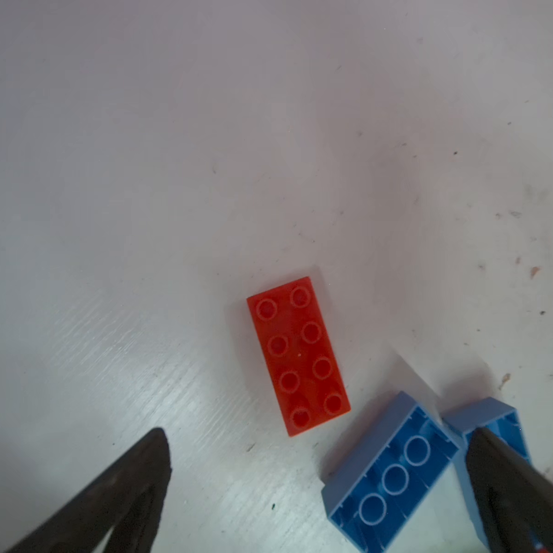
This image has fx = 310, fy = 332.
As a diptych made by cutting this image in two, which panel omits the blue lego at (381, 482), left or right? Answer: Left
If you stood facing the lens, would the red lego at (289, 325) be on your right compared to the blue lego at (381, 482)? Answer: Yes
A scan reads the image's pixels row by row starting from the bottom. Which does it reach first, the blue lego at (381, 482) or the red lego at (289, 325)? Answer: The blue lego
Tearing strips off a print of this image starting at its bottom, which of the blue lego at (381, 482) or the red lego at (289, 325) is torn away first? Answer: The blue lego
